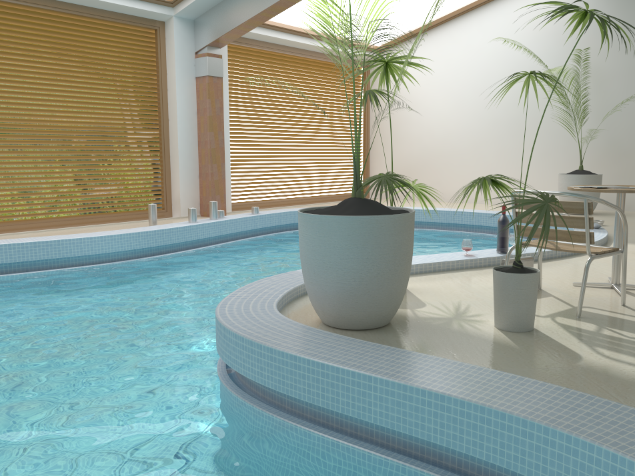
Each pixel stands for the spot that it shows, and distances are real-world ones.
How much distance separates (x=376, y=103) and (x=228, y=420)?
221 centimetres

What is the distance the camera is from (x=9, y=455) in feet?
7.98

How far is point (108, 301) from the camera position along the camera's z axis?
5.01 meters

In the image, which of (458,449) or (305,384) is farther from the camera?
(305,384)

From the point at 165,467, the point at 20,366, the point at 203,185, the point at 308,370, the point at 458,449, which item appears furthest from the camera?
the point at 203,185

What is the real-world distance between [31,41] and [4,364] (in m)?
5.83

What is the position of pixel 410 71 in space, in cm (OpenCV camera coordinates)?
(196, -350, 1242)

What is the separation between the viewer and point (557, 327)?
10.7 ft

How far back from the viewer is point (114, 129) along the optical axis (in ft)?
29.0

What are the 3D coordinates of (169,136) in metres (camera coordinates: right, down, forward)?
(-2.33, -1.59, 9.28)

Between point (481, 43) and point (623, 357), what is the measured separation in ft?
31.9

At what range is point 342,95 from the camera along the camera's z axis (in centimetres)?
1284

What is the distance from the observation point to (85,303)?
4.95m

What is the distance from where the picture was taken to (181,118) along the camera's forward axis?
9.16 m

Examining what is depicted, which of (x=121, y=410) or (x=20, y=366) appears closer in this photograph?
(x=121, y=410)

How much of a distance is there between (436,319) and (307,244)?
2.99ft

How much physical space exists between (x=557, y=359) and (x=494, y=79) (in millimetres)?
9482

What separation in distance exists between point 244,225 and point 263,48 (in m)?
3.78

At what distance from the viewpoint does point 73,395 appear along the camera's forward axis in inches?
119

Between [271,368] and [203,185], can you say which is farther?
[203,185]

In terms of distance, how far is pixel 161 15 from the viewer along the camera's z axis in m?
8.81

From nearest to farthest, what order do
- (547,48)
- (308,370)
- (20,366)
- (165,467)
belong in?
(165,467)
(308,370)
(20,366)
(547,48)

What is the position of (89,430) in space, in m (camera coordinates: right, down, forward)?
(-1.02, 0.86, 2.65)
